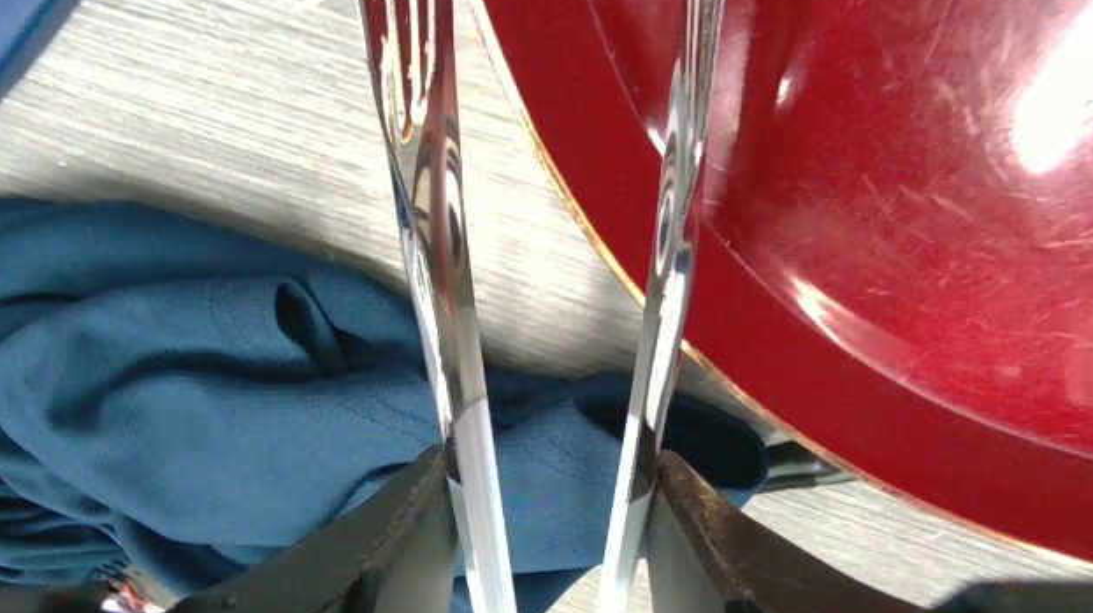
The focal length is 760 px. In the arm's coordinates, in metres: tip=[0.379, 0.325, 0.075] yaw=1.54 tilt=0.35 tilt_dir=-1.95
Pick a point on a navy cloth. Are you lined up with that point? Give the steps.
Navy cloth: at (141, 397)
Where the gripper would land: (629, 277)
Gap right in the image: about -0.140 m
Gap up in the image: about -0.048 m
Image right, in the arm's axes = (cos(yaw), sin(yaw)) = (cos(1.54), sin(1.54)) = (0.031, 1.000)
Image up, in the arm's axes = (-sin(yaw), cos(yaw)) = (-1.000, 0.031)
Move = gap right * image right + gap up * image up = -0.140 * (0.031, 1.000) + (-0.048) * (-1.000, 0.031) = (0.044, -0.141) m
Target = tip + move = (0.379, 0.325) + (0.044, -0.141) = (0.423, 0.184) m
Distance to move = sqrt(0.044^2 + (-0.141)^2) = 0.148 m
Lined up (within 0.02 m)? 0.148 >= 0.02, so no
